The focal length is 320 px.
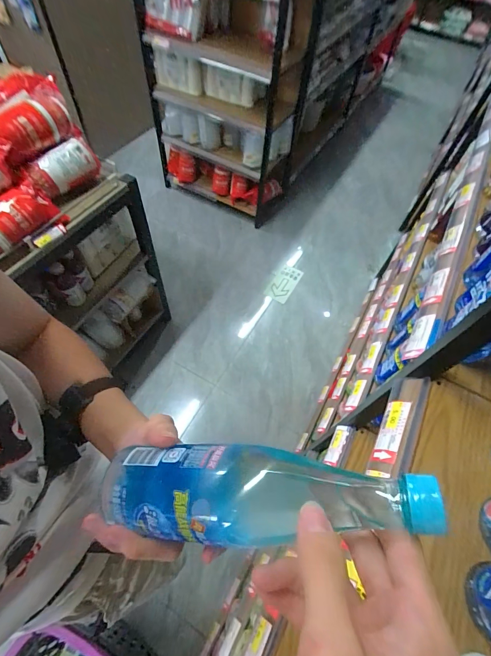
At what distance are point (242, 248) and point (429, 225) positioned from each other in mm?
1205

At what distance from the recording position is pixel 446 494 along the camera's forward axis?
0.406 metres

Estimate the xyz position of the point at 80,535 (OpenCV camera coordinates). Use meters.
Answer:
(-0.194, 0.244, 0.376)

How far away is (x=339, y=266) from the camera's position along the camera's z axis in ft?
6.696

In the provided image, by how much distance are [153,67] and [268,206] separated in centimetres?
93.9

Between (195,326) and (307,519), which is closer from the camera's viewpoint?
(307,519)

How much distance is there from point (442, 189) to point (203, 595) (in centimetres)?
177.6

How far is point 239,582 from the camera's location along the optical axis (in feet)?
3.834

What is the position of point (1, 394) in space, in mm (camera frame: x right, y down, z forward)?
(-203, 55, 267)

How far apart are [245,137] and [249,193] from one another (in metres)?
0.349

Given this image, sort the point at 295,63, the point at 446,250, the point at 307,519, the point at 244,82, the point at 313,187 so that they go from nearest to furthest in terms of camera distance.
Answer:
the point at 307,519 < the point at 446,250 < the point at 244,82 < the point at 295,63 < the point at 313,187

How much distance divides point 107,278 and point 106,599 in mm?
973

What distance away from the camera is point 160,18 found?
1.269 metres

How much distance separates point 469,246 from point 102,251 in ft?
3.578

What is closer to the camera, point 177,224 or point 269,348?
point 269,348

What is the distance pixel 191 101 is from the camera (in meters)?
1.556

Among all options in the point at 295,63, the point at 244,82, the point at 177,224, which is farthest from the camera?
the point at 177,224

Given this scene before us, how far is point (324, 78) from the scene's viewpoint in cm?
211.7

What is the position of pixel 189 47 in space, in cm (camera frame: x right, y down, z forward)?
(-22.0, -110.0, 125.7)

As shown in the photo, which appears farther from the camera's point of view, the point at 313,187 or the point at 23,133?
the point at 313,187

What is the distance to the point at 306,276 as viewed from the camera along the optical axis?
1.993 metres

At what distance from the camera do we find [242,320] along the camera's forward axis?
1.828 meters

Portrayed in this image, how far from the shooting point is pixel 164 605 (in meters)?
1.172
